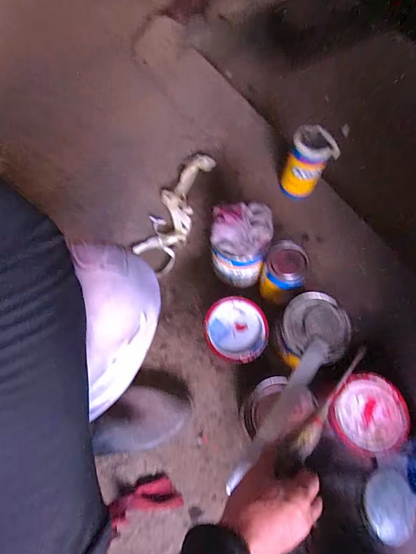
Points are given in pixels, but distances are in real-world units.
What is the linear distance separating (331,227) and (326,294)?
0.746ft

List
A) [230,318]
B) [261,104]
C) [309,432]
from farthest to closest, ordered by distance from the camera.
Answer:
[261,104] → [230,318] → [309,432]

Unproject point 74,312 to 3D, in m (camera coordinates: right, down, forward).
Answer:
(-0.095, 0.025, 0.242)

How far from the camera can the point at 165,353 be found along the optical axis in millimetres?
646

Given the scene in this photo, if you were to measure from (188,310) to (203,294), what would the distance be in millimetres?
45

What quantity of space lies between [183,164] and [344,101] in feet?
1.990

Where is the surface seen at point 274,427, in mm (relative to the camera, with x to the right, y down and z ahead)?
(92, 208, 472)

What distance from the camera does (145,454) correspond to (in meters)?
0.582

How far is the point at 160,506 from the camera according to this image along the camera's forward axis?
21.54 inches

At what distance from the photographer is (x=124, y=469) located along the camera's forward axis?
576mm

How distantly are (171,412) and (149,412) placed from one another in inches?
1.44

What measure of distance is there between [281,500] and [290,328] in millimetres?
240

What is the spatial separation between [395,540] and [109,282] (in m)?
0.475

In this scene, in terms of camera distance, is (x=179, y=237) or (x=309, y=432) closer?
(x=309, y=432)

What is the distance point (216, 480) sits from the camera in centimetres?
55.9

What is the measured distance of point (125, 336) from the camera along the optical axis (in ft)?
0.908

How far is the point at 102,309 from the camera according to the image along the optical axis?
0.256 meters

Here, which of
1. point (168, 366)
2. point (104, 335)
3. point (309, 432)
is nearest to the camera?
point (104, 335)

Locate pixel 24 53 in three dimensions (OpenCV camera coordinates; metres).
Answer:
(-0.783, -0.952, 1.455)

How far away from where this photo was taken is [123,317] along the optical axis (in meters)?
0.264

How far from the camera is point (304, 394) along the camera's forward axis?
482 mm

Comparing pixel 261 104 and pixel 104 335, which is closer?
pixel 104 335

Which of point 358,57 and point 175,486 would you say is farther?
point 358,57
